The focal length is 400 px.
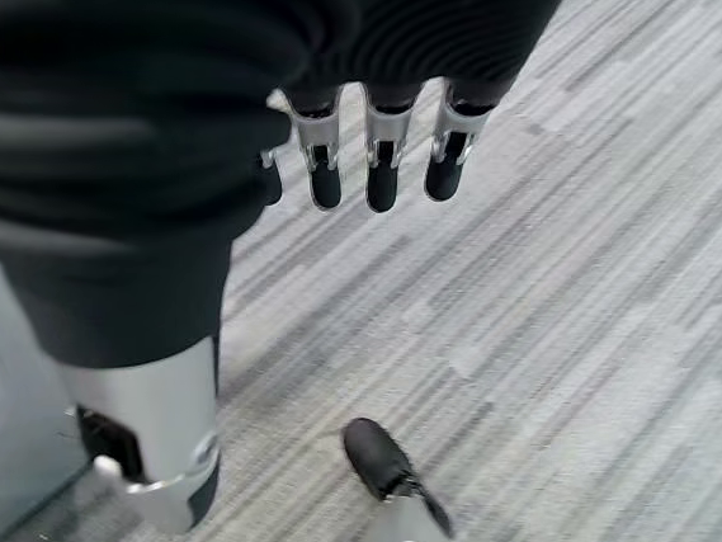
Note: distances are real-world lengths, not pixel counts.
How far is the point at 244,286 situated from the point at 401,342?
0.289 meters

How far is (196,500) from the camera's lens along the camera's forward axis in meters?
0.079

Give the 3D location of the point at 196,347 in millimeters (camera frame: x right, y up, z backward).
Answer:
(-29, -13, -69)

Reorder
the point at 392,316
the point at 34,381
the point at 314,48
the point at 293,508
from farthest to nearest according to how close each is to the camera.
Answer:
the point at 392,316
the point at 293,508
the point at 34,381
the point at 314,48

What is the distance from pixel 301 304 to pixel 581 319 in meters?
0.422

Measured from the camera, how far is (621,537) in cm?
46.0

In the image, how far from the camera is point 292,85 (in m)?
0.067

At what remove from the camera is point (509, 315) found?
60.1cm

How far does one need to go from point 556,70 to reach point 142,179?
3.225 feet

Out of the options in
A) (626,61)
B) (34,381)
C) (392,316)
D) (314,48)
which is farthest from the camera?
(626,61)

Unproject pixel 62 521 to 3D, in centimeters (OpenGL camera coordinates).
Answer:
(-42.1, -35.3, -53.3)

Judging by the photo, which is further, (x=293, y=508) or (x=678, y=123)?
(x=678, y=123)

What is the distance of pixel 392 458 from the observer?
49.6 cm

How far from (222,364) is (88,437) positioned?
1.926 feet

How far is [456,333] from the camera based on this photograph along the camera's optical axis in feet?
1.963

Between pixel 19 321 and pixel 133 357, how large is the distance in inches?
17.33

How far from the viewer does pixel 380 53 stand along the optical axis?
6.6 centimetres

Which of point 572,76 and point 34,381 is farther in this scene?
point 572,76

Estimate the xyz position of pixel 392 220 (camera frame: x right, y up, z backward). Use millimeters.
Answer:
(56, 89, -715)

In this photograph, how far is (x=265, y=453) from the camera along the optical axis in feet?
1.792

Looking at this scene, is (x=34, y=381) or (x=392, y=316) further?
(x=392, y=316)

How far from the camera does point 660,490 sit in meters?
0.477
